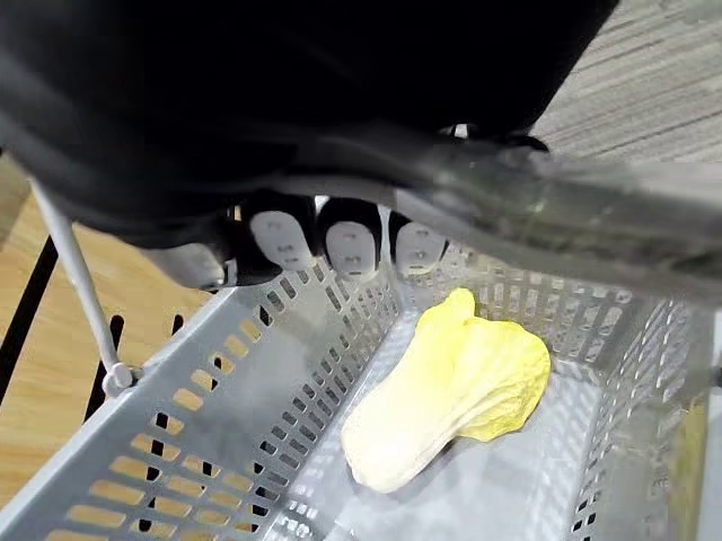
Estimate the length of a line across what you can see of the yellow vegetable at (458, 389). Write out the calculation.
True size ≈ 16.9 cm
Edges: (384, 492), (506, 323)
Apparent size = √((506 − 384)² + (492 − 323)²) = 208 px
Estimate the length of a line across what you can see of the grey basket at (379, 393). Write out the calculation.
True size ≈ 24.5 cm
Edges: (124, 393), (706, 393)
Apparent size = 706 − 124 = 582 px
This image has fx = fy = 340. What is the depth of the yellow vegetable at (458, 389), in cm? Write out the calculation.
Depth = focal length × true size / apparent size = 340 × 16.9 / 208 = 27.6 cm
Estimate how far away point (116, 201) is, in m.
0.062
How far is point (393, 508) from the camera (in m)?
0.276
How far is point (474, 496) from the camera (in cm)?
26.6
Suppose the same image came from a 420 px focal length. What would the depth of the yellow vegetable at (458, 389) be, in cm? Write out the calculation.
Depth = focal length × true size / apparent size = 420 × 16.9 / 208 = 34.1 cm
